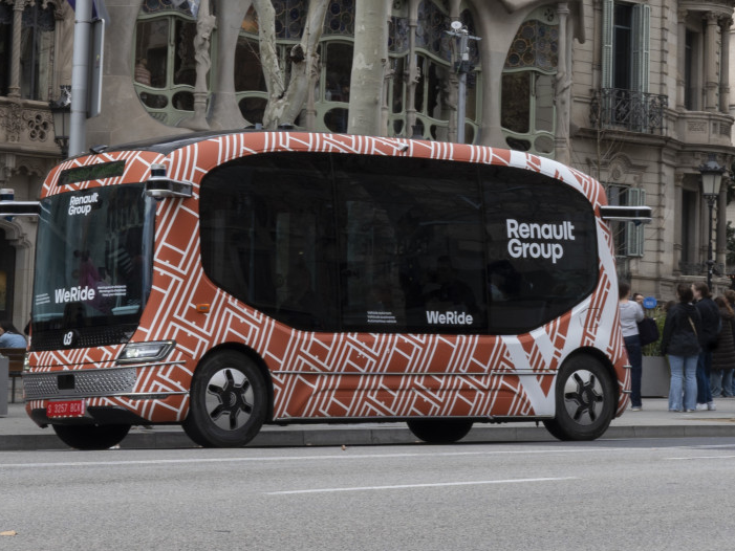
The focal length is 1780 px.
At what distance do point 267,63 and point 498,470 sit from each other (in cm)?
1125

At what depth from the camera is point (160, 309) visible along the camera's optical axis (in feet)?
51.6

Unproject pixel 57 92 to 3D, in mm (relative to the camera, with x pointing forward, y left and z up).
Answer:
(32528, 5707, 3364)

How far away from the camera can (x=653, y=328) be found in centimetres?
2702

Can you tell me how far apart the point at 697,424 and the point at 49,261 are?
8.70 meters

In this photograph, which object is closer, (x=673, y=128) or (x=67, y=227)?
(x=67, y=227)

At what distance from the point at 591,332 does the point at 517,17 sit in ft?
70.1

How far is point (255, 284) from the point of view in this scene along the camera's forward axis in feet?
53.5

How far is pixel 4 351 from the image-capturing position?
24.2 meters

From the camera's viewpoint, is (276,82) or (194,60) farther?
(194,60)

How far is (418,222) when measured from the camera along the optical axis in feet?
57.6

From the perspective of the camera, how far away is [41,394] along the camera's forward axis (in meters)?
16.5

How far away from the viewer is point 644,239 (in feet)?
149

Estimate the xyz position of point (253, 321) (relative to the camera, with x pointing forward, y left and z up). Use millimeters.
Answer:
(16227, 1045, -417)

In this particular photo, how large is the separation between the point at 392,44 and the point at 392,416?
19866 millimetres

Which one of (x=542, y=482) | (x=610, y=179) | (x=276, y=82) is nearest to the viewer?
(x=542, y=482)

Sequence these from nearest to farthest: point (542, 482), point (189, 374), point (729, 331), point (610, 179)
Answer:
1. point (542, 482)
2. point (189, 374)
3. point (729, 331)
4. point (610, 179)

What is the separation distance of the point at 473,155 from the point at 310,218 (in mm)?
2282

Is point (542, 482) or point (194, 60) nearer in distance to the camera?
point (542, 482)

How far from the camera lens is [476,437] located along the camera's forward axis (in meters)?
19.9

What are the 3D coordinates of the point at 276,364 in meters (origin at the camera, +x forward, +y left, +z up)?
(16.34, 0.84, -0.82)

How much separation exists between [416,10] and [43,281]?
20.6m

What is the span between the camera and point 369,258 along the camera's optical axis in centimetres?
1710
